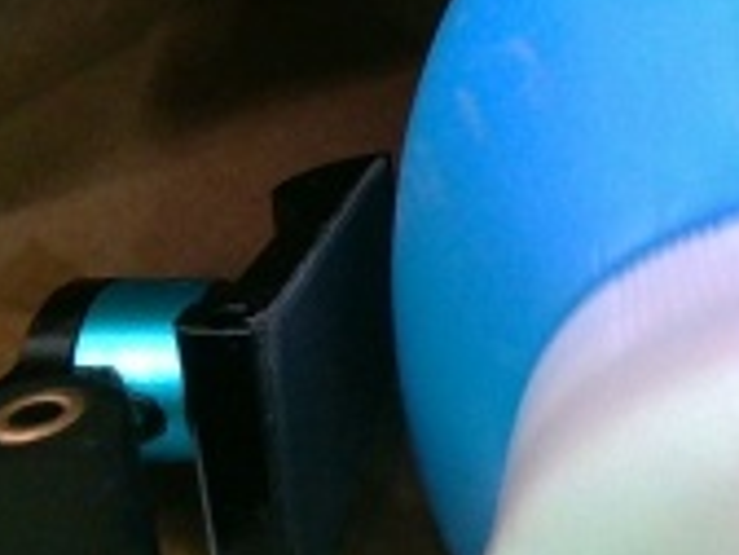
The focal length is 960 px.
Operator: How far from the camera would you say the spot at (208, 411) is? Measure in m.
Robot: 0.079 m
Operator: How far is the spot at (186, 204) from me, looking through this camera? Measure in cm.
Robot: 12.6 cm
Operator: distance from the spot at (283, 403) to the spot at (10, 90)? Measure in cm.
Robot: 5.3 cm
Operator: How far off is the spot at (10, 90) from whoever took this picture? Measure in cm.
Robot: 11.0 cm
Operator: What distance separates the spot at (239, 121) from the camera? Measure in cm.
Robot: 14.9 cm
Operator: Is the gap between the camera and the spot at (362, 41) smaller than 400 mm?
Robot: yes
